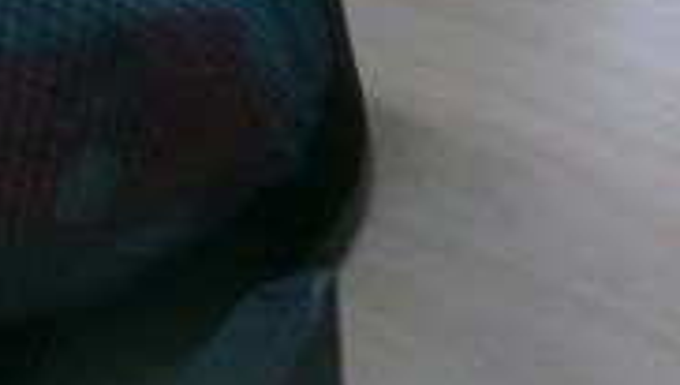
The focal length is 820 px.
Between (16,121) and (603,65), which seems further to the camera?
(603,65)

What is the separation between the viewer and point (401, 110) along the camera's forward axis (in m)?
0.306

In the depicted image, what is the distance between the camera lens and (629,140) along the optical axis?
0.263 meters

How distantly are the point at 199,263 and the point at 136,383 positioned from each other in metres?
0.039

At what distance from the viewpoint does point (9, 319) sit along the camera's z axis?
218 mm

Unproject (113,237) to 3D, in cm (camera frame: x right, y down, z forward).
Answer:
(-5.5, 1.2, 21.5)

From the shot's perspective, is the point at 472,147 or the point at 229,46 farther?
the point at 472,147

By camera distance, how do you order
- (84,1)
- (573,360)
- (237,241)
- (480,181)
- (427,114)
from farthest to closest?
(427,114), (480,181), (237,241), (573,360), (84,1)

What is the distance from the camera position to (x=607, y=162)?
258mm

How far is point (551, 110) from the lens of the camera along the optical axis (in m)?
0.285

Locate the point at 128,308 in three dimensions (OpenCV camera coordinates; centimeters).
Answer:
(-5.5, 3.2, 22.9)

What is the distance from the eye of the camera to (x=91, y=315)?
0.742 ft

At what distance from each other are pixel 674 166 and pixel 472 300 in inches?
3.22

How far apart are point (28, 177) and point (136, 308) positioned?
49mm

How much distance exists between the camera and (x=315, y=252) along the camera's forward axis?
25.5cm

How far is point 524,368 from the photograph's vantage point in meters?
0.209

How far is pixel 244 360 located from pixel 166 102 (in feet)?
0.436

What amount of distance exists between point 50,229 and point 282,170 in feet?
0.199

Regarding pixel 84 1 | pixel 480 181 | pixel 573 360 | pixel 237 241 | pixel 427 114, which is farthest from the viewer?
pixel 427 114

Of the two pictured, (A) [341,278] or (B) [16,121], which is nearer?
(B) [16,121]

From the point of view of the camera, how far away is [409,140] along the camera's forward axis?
0.291 metres

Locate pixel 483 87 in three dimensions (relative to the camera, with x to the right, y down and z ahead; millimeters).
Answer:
(54, -39, 303)

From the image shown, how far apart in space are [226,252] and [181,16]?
0.067m
